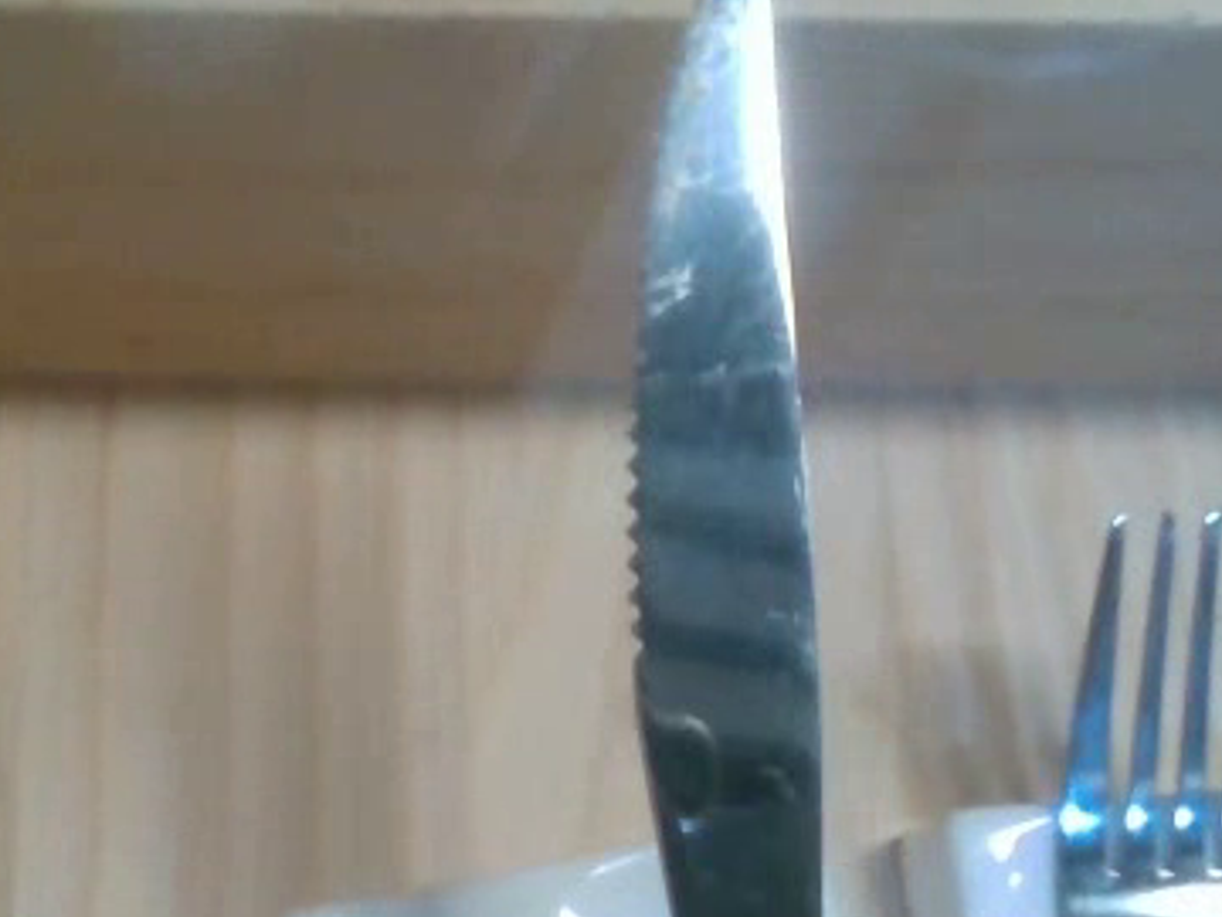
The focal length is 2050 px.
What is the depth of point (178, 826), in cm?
28.6
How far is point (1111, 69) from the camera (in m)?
0.236
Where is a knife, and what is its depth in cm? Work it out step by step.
Pixel: (721, 504)
Edge pixels: (636, 607), (813, 601)
Span in pixels = sqrt((813 - 636)**2 + (607 - 601)**2) = 177 px
Physical span ~ 1.4 cm
Depth = focal length * physical span / span in pixels = 2050 * 1.4 / 177 = 16.2 cm
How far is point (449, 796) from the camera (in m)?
0.290
